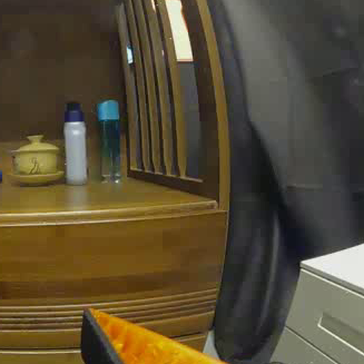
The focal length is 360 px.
The distance separating the point at (x=149, y=228) and the small lidded ceramic pot near (x=37, y=158) is roughly 26.8 centimetres.
The image puts the small lidded ceramic pot near (x=37, y=158) at a depth of 50.3 centimetres.
Checking the point at (x=101, y=273) against the point at (x=28, y=162), the farther from the camera turns out to be the point at (x=28, y=162).
The range from the camera to the point at (x=149, y=228) is 32.7 centimetres.
